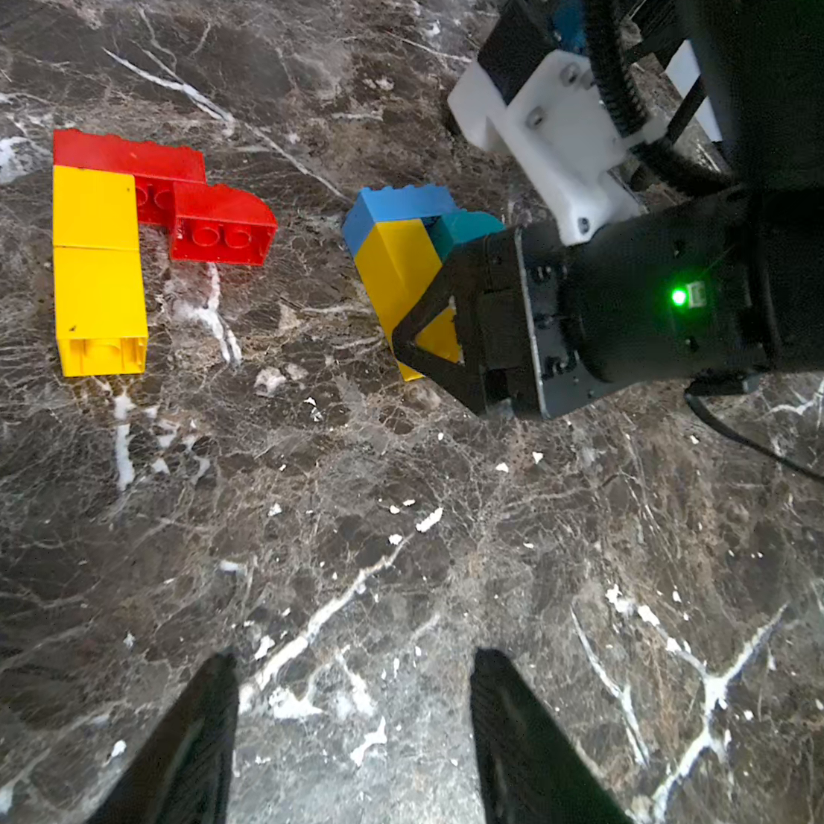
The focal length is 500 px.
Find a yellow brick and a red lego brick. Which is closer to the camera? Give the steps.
Yellow brick: at (94, 198), depth ≈ 21.1 cm
Red lego brick: at (223, 229), depth ≈ 24.4 cm
Compare the depths: 21.1 < 24.4
Closer: yellow brick
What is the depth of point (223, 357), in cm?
24.1
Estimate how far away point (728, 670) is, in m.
0.29
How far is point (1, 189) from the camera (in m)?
0.23
